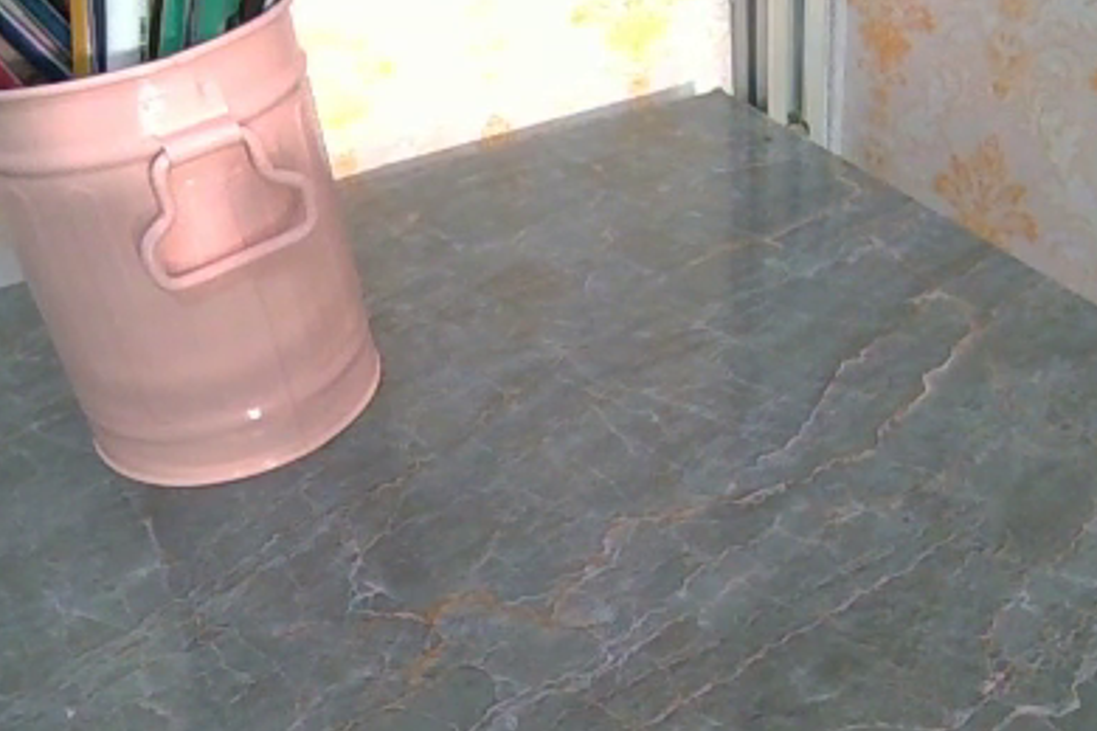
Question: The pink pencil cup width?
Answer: Somewhere near 8.2 cm.

